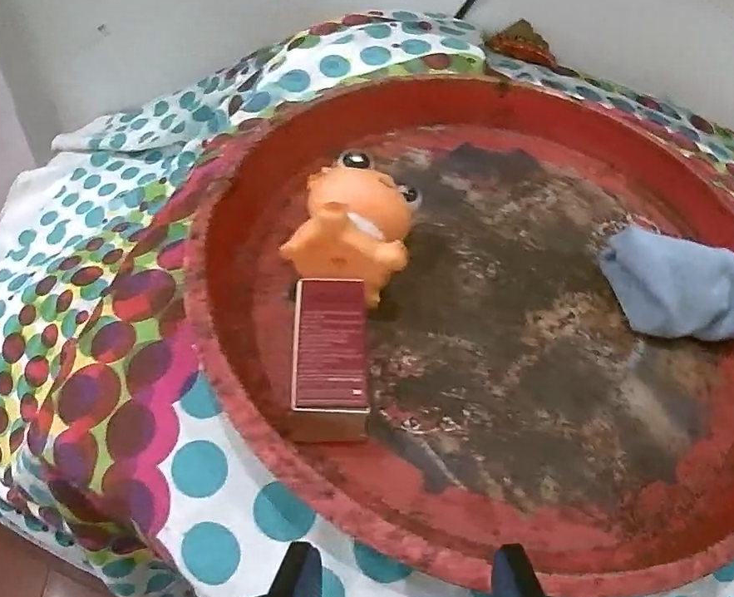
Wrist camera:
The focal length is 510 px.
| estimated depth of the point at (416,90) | 32.3 cm |
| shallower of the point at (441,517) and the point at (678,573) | the point at (678,573) |
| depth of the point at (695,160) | 36.5 cm |
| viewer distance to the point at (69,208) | 51.3 cm |
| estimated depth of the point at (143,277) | 25.0 cm |
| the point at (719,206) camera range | 27.1 cm |
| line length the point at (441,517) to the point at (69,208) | 53.7 cm |
